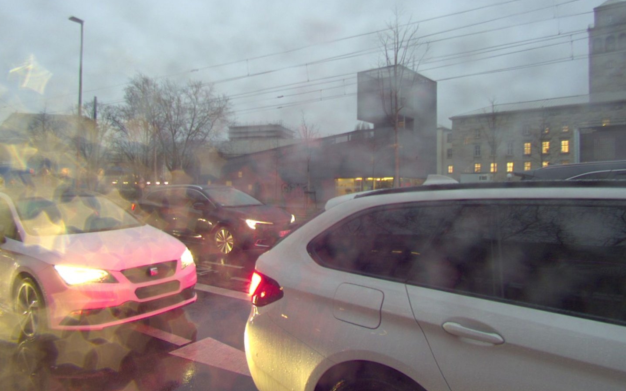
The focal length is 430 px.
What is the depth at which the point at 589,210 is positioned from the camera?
69.7 inches

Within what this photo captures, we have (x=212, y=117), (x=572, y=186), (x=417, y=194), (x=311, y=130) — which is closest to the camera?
(x=572, y=186)

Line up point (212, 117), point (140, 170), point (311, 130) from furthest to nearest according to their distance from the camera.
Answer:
1. point (212, 117)
2. point (140, 170)
3. point (311, 130)

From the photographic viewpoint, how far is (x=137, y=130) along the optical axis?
61.9 m

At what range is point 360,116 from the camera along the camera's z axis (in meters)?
45.5

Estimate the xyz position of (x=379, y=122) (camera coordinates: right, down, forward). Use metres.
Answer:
(7.22, -7.81, 48.16)

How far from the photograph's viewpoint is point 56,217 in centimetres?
642

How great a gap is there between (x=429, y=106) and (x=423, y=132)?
3.43 m

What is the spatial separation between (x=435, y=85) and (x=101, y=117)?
175 feet

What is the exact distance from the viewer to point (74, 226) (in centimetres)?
567

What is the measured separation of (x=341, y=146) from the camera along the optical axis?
46976 millimetres

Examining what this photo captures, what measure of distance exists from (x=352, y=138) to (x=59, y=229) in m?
41.7

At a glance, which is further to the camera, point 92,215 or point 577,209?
point 92,215

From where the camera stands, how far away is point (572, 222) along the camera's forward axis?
1799mm

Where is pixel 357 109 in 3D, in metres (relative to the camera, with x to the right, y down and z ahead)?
(4.57, -8.79, 45.72)

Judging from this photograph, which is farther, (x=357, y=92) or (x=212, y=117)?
(x=212, y=117)

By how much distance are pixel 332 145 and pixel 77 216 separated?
42.6m

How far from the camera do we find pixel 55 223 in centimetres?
637

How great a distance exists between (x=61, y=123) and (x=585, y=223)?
7963 cm

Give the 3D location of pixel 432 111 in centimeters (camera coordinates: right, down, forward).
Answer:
(1326, -914, 4959)

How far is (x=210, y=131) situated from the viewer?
7559cm

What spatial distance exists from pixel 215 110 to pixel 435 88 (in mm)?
40808

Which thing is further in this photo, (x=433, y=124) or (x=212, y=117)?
(x=212, y=117)
